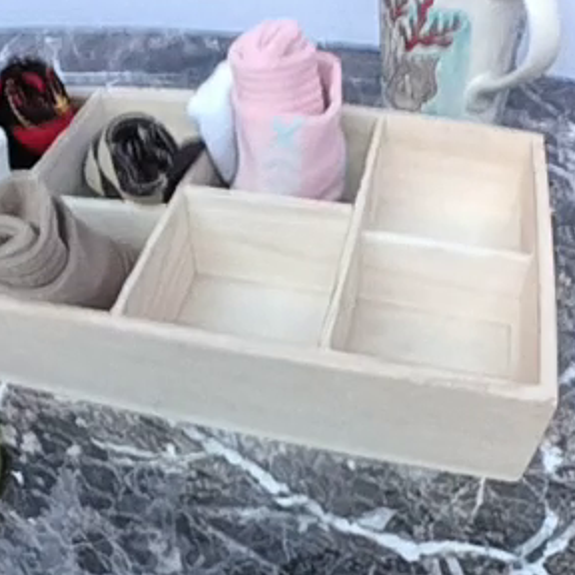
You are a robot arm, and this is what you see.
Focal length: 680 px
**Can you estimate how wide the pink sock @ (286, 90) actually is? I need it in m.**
0.041 meters or so.

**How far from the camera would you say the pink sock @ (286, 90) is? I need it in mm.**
Looks like 250 millimeters.

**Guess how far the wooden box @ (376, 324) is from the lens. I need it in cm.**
28.7 centimeters, roughly.

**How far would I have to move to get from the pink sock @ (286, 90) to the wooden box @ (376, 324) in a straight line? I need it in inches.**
That's roughly 4.1 inches.

